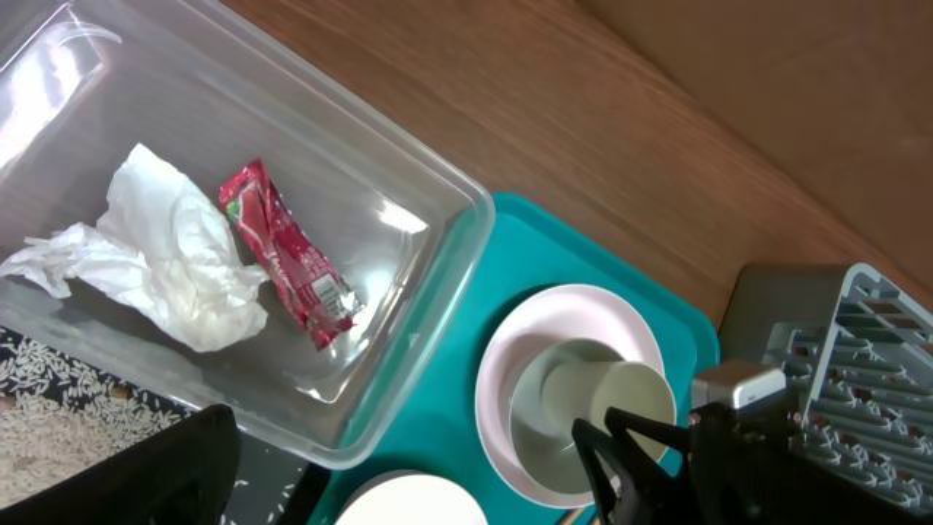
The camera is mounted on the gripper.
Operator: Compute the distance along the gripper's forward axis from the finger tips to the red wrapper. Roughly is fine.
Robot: approximately 23cm
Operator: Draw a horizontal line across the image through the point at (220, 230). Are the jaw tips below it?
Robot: yes
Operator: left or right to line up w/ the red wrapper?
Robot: left
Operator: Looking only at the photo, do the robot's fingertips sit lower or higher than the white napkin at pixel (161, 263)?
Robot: lower
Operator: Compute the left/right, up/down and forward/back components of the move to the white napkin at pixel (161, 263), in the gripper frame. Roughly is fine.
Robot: 19cm left, 5cm down and 19cm forward
